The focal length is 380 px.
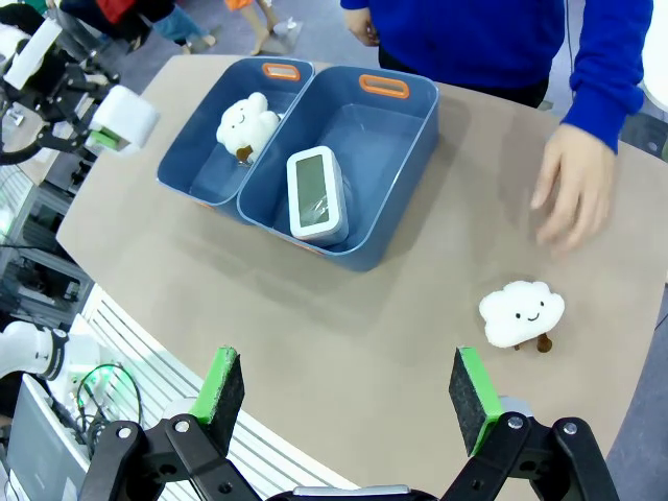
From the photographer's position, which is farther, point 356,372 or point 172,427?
point 356,372

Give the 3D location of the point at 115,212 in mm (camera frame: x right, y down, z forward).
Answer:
(-482, -101, 731)

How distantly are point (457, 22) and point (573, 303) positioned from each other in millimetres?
450

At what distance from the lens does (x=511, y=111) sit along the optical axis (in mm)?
514

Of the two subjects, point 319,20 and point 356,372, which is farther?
point 319,20

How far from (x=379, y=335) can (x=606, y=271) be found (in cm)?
31.3

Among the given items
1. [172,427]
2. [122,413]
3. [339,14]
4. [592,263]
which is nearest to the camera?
[172,427]

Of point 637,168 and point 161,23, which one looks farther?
point 161,23

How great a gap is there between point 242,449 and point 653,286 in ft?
2.35

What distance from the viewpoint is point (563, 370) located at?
38.4 centimetres

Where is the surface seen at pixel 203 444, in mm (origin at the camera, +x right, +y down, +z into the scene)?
(-34, 48, 86)

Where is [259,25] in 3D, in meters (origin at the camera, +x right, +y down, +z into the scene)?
(-0.483, -1.485, 2.069)

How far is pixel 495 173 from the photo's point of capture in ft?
1.61

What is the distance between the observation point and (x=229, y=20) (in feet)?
8.35

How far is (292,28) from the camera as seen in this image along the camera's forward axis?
2.21m

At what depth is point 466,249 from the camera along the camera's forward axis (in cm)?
47.2

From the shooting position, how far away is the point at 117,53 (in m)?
3.18

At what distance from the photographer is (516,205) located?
18.43 inches

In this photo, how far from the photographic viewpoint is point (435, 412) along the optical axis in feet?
1.37

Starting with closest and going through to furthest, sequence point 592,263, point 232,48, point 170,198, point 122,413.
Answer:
point 592,263
point 170,198
point 122,413
point 232,48

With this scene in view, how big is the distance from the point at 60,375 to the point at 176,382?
12.43 inches

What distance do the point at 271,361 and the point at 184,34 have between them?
282.1 centimetres

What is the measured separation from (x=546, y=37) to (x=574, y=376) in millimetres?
522
